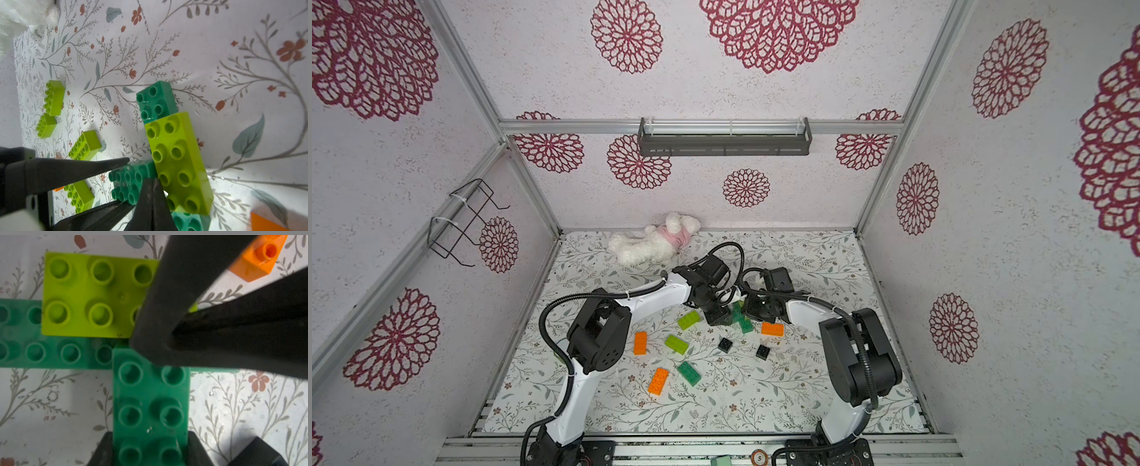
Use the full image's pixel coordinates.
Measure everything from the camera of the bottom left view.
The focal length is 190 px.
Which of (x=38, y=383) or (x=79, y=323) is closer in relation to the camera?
(x=79, y=323)

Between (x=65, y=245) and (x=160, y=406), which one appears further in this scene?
(x=65, y=245)

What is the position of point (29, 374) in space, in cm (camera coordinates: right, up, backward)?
(-6.8, -1.2, -10.6)

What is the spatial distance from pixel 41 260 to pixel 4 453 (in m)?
0.101

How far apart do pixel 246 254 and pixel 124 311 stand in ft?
0.254

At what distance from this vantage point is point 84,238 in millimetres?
103

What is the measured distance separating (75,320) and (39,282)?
47 mm

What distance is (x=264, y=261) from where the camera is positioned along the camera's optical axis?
0.339 ft

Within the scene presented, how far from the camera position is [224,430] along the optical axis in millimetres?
125

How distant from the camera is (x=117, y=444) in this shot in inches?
3.23

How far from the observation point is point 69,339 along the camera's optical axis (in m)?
0.096

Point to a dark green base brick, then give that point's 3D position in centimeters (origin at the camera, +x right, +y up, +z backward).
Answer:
(30, 340), at (-6.3, 0.5, -9.7)

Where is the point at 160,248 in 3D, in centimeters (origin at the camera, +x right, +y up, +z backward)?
(0.4, 5.7, -10.9)

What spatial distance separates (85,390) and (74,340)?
0.029 m

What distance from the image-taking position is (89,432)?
0.365 ft

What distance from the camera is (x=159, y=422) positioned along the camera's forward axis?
0.267 ft

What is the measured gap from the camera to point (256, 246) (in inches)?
4.08

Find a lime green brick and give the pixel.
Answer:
[96,295]
